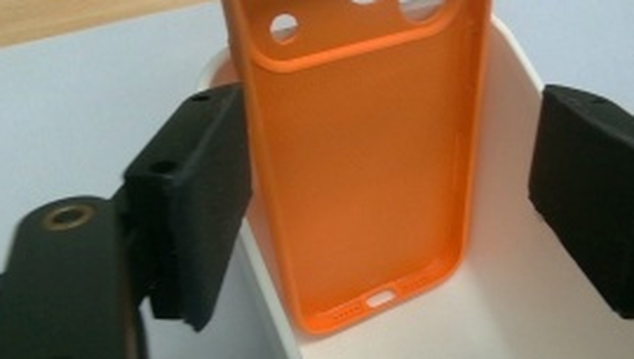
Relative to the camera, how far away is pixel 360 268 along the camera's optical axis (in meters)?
0.195

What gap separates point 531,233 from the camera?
16.7cm

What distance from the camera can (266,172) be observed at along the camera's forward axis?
0.499 ft

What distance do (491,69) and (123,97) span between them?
6.23 inches

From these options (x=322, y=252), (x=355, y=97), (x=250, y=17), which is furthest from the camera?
(x=322, y=252)

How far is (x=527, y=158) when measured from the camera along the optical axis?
15.8 cm

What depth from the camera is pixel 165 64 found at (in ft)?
0.786

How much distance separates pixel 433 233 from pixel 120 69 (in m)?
0.156

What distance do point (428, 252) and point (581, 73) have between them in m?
0.147

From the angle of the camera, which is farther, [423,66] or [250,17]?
[423,66]

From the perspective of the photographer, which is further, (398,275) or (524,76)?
(398,275)

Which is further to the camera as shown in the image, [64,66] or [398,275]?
[64,66]

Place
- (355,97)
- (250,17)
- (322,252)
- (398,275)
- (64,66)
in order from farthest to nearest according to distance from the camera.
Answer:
(64,66), (398,275), (322,252), (355,97), (250,17)

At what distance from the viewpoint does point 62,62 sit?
0.766ft

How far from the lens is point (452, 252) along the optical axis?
0.207 m

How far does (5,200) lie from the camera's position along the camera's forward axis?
20.8 cm

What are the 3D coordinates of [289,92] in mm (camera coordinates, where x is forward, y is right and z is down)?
(142, -7, -24)

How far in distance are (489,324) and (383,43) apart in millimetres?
127

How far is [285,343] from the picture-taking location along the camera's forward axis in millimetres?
111

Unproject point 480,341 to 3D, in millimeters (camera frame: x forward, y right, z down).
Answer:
(205, 67, 66)

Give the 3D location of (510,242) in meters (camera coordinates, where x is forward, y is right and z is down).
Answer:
(0.179, 0.070, 0.023)

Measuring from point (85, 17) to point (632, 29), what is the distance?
306mm

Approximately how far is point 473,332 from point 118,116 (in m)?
0.176
